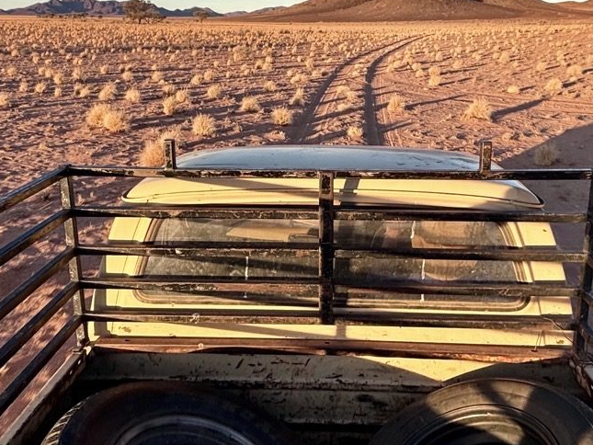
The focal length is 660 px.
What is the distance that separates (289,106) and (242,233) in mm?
15186

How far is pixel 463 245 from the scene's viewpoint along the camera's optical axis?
324 centimetres

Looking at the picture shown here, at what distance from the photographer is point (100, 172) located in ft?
10.7

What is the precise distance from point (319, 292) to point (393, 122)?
12705mm

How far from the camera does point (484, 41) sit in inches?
1800

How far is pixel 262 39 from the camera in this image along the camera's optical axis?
5534 centimetres

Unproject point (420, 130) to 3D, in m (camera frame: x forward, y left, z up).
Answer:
(14.78, -2.83, 2.10)

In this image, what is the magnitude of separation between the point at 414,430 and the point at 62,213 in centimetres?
193

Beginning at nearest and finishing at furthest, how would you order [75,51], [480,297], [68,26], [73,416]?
[73,416] → [480,297] → [75,51] → [68,26]

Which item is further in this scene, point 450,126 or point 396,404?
point 450,126

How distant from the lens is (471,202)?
3.18 meters

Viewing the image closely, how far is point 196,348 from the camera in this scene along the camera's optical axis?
328 cm

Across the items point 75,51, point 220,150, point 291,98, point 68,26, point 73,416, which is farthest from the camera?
point 68,26

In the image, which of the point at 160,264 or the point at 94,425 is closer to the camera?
the point at 94,425

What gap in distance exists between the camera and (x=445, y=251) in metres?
3.07

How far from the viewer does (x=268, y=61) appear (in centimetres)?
3147

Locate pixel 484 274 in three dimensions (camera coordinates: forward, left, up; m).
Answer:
(3.32, -0.96, -0.26)

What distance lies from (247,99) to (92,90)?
20.0ft

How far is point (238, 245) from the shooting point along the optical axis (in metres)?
3.17

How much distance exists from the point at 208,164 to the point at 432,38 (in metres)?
57.2

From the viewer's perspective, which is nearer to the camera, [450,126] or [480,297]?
[480,297]

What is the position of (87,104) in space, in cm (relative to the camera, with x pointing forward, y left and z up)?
(1854, 561, 324)

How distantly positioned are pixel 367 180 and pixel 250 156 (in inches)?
43.0
